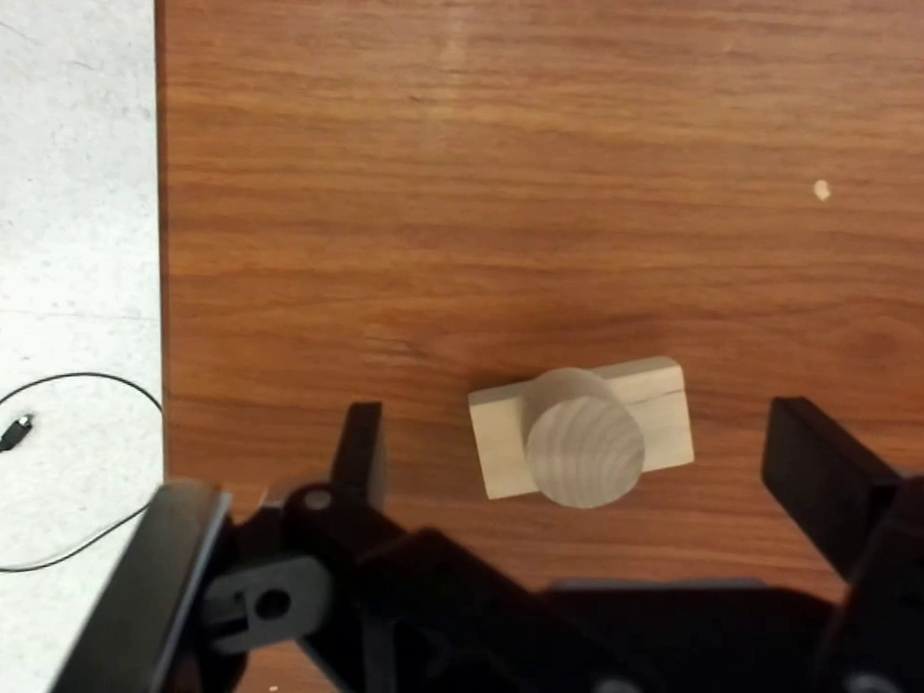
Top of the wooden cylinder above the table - 5.3 centimeters
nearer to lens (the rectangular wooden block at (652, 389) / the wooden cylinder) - the wooden cylinder
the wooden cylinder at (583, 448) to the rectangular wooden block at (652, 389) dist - 4.1 centimeters
